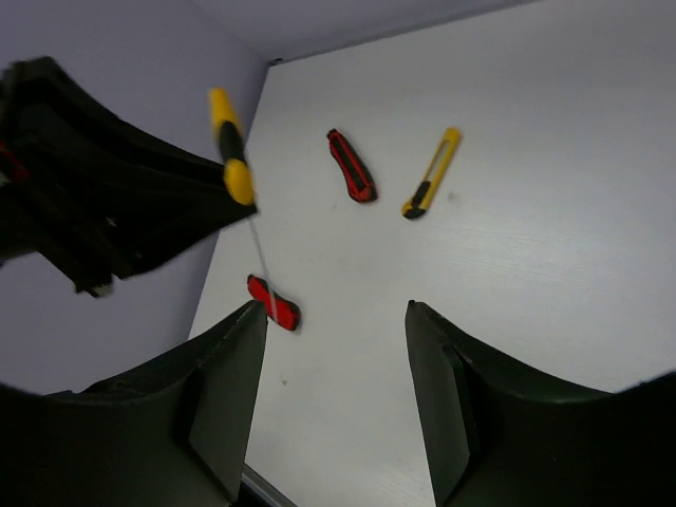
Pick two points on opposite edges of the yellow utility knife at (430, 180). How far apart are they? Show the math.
Real size ≈ 12.7 cm
Endpoints: (409, 219), (459, 131)
Apparent size = √((459 - 409)² + (219 - 131)²) = 101 px
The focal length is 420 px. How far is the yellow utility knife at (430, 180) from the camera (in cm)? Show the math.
Distance = focal length × real size / apparent size = 420 × 12.7 / 101 = 52.8 cm
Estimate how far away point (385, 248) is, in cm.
55.9
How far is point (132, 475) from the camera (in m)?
0.060
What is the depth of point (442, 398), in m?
0.098
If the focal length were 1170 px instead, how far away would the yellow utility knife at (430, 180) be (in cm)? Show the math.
Distance = focal length × real size / apparent size = 1170 × 12.7 / 101 = 147.1 cm
